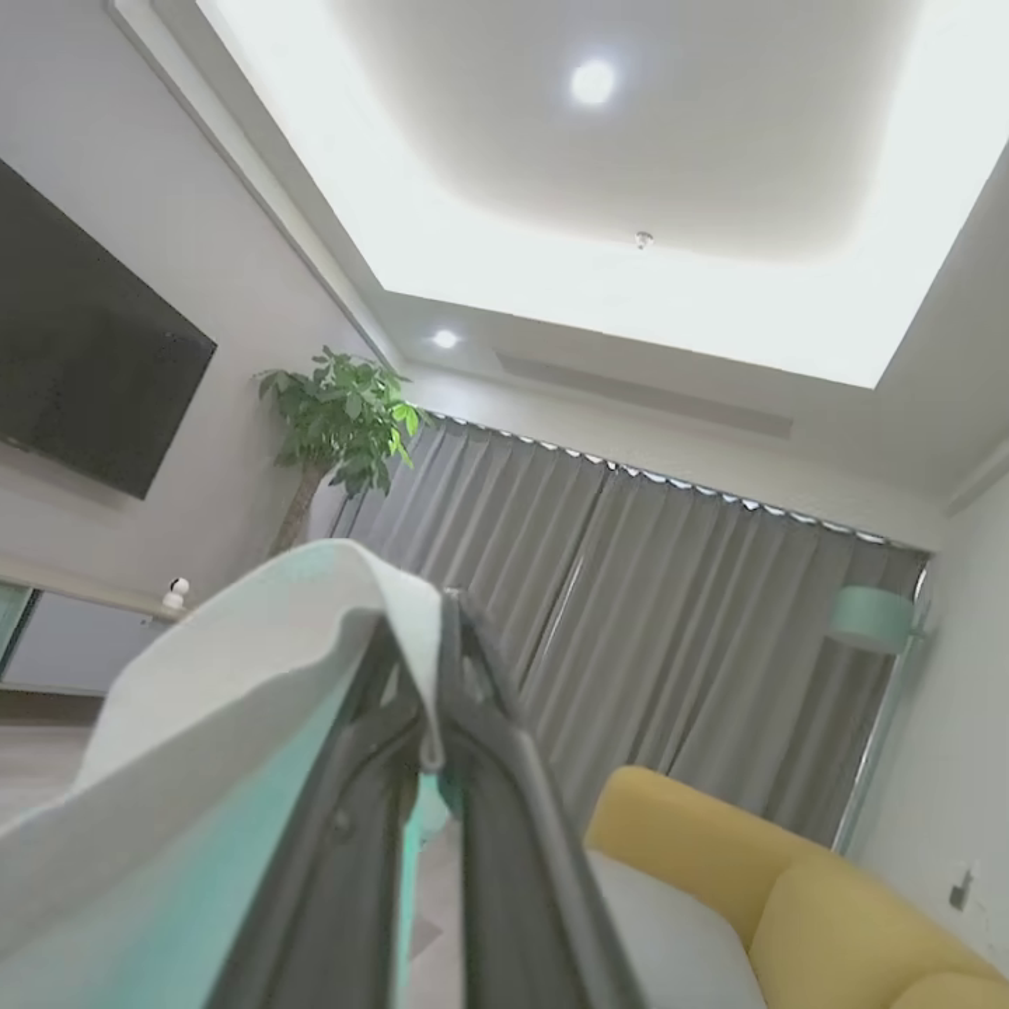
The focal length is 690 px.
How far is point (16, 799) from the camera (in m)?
1.794
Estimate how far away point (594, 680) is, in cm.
345.5
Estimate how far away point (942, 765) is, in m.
2.143
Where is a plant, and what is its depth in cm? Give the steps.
Location: (338, 415)
Opposite edges: (277, 452), (407, 443)
Span in pixels = sqrt((407 - 277)^2 + (452 - 443)^2) = 130 px
Physical span ≈ 64.3 cm
Depth = focal length * physical span / span in pixels = 690 * 64.3 / 130 = 341.3 cm
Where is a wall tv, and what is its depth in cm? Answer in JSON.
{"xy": [3, 349], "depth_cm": 209.0}
